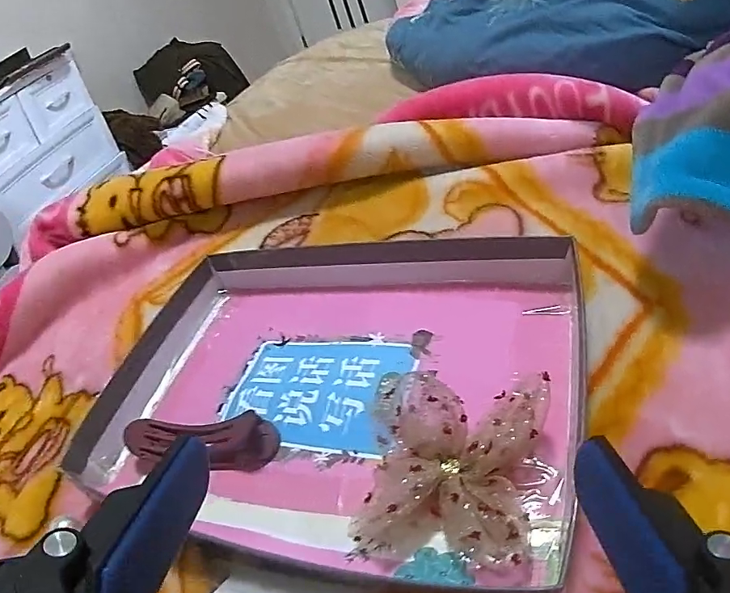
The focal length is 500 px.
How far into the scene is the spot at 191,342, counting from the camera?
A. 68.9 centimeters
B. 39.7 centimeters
B

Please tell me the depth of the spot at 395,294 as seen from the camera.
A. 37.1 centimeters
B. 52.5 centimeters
A

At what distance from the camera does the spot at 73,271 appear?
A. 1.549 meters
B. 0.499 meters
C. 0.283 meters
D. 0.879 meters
B

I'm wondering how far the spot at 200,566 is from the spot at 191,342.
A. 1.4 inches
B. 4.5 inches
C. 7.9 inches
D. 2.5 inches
C

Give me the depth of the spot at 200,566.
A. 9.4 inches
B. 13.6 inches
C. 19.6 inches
A

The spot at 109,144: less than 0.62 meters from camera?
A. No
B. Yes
A

